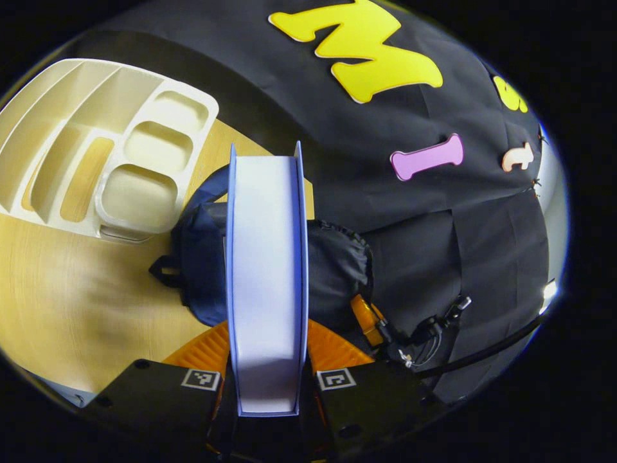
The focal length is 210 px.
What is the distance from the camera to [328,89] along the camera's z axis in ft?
1.197

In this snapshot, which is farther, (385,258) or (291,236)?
(385,258)

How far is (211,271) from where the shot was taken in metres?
0.346

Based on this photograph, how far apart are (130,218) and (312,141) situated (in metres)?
0.542

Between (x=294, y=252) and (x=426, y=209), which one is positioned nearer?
(x=294, y=252)

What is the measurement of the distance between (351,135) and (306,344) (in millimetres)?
591

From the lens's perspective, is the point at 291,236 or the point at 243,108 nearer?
the point at 291,236

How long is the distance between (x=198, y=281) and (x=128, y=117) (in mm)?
360

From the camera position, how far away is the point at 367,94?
37.1 cm

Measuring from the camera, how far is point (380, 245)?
0.842 meters

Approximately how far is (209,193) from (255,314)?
36.8 centimetres

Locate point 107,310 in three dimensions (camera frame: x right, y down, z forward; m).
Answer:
(-0.295, 0.141, 0.168)

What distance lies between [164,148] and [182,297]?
0.929 ft

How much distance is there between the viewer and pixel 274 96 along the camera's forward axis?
1.255 ft

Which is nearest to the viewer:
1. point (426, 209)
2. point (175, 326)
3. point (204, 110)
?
point (204, 110)

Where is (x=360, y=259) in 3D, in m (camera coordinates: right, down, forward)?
(0.087, 0.052, 0.327)

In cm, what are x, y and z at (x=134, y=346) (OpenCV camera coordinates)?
(-27.1, 22.1, 18.6)

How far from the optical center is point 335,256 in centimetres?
32.5

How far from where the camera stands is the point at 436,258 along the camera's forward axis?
81.2 centimetres

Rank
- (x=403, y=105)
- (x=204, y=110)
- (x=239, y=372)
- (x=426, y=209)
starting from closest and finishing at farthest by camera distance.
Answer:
(x=239, y=372), (x=204, y=110), (x=403, y=105), (x=426, y=209)

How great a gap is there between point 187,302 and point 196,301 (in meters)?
0.016

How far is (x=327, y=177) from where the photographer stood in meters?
0.756

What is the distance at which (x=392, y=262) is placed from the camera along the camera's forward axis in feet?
2.838
